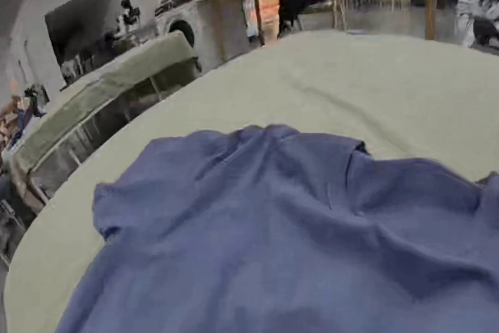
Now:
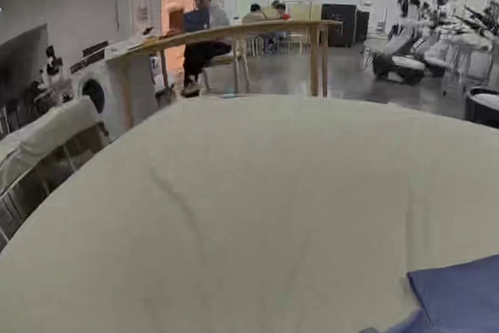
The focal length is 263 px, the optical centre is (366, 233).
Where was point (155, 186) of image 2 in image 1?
[314, 95]
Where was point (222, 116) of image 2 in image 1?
[363, 46]
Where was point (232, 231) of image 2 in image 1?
[451, 151]
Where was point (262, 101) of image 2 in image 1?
[401, 39]
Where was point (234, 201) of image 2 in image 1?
[437, 122]
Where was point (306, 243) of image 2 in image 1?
out of view
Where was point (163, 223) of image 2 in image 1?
[348, 131]
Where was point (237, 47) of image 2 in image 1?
out of view
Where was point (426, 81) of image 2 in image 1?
out of view
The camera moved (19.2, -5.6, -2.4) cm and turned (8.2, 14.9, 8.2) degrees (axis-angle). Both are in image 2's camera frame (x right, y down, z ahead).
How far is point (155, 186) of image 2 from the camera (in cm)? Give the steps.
In image 1: (314, 95)
Lens distortion: too large to triangulate
Depth by eye ≈ 38.6 cm
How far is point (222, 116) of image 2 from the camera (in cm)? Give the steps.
In image 1: (363, 46)
Lens distortion: too large to triangulate
Depth by eye ≈ 65.7 cm
